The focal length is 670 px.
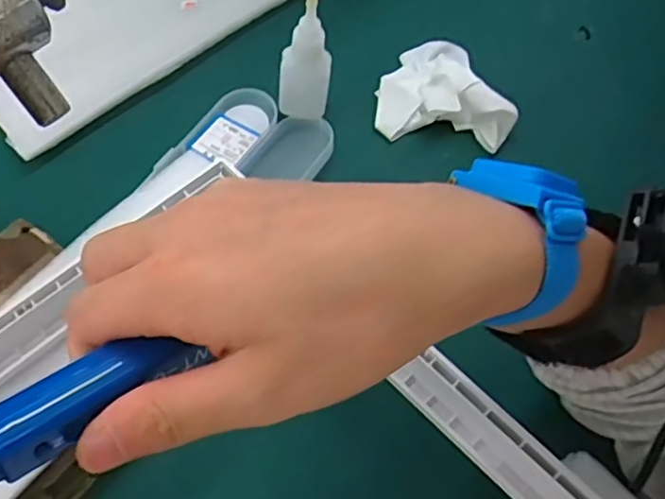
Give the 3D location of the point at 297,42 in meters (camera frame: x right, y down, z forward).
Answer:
(-0.023, -0.135, 0.432)

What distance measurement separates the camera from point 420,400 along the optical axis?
344 mm

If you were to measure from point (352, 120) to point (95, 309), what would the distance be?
307mm

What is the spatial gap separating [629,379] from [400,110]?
9.99 inches

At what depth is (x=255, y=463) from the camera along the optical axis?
35.9 centimetres

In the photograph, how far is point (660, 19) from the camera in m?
0.473

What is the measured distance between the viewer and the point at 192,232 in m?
0.204

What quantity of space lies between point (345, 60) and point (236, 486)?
12.77 inches

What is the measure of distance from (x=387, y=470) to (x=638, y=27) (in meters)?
0.363

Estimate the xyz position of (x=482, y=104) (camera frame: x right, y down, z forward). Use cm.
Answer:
(10.4, -10.1, 47.3)

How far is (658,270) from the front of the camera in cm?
24.1

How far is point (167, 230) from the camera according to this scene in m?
0.212

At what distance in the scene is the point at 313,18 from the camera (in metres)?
0.416

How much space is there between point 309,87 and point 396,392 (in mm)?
227

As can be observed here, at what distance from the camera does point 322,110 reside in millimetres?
477

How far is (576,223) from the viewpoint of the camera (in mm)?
221

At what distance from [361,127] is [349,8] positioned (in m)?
0.120

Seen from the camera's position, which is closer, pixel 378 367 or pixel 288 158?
pixel 378 367

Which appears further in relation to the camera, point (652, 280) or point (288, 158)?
point (288, 158)

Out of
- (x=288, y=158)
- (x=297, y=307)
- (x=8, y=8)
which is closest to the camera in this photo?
(x=297, y=307)

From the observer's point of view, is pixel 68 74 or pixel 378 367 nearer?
pixel 378 367

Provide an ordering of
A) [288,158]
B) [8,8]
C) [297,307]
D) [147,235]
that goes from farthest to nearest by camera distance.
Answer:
[288,158], [8,8], [147,235], [297,307]

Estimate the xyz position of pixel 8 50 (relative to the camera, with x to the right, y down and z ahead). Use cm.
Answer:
(-12.2, -7.5, 24.4)
